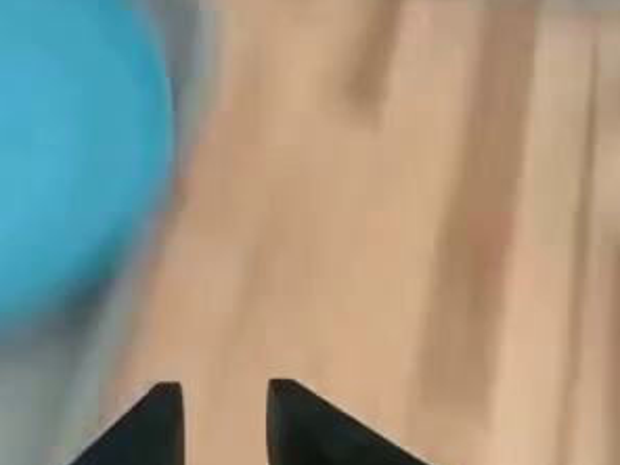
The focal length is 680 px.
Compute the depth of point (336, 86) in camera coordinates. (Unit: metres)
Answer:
0.420 metres.
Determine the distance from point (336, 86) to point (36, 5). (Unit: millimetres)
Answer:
177 millimetres.
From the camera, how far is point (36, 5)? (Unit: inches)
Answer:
14.1 inches.
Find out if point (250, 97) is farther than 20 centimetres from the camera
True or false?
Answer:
True.
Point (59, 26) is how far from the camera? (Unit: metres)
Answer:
0.355 metres.
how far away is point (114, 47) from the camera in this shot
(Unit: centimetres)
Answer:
35.4 centimetres.
